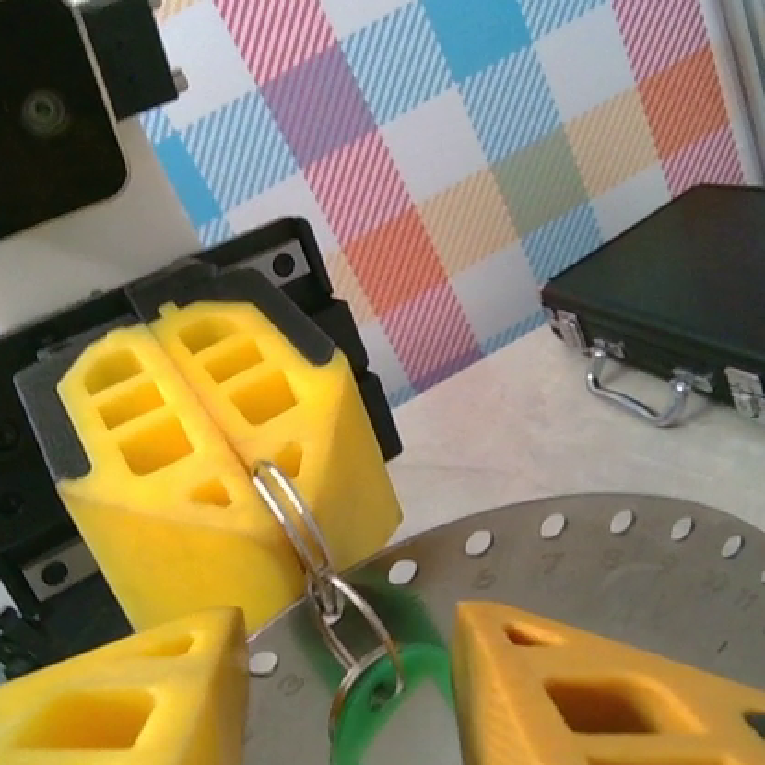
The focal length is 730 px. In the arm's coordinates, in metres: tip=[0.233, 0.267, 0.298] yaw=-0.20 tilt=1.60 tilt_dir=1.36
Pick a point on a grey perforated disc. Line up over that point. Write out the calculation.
Grey perforated disc: at (616, 579)
Spot straight below the gripper: (357, 659)
Error right in the picture ≈ 0.035 m
Error up in the picture ≈ 0.016 m
Picture right, in the arm's axes = (cos(yaw), sin(yaw)) = (cos(-0.20), sin(-0.20)) = (0.980, -0.199)
Picture up, in the arm's axes = (-sin(yaw), cos(yaw)) = (0.199, 0.980)
Move = error right * picture right + error up * picture up = 0.035 * (0.980, -0.199) + 0.016 * (0.199, 0.980) = (0.037, 0.009) m
Target = tip + move = (0.233, 0.267) + (0.037, 0.009) = (0.270, 0.276) m
Length of the move = sqrt(0.037^2 + 0.009^2) = 0.038 m
Lined up before the move (within 0.02 m)? 0.038 >= 0.02, so no
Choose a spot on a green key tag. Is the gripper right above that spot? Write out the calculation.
Green key tag: at (395, 760)
Spot straight below the gripper: (357, 659)
Error right in the picture ≈ -0.003 m
Error up in the picture ≈ 0.001 m
Picture right, in the arm's axes = (cos(yaw), sin(yaw)) = (cos(-0.20), sin(-0.20)) = (0.980, -0.199)
Picture up, in the arm's axes = (-sin(yaw), cos(yaw)) = (0.199, 0.980)
Move = error right * picture right + error up * picture up = -0.003 * (0.980, -0.199) + 0.001 * (0.199, 0.980) = (-0.003, 0.002) m
Target = tip + move = (0.233, 0.267) + (-0.003, 0.002) = (0.230, 0.269) m
Length of the move = sqrt((-0.003)^2 + 0.002^2) = 0.004 m
Lined up (within 0.02 m)? 0.004 < 0.02, so yes
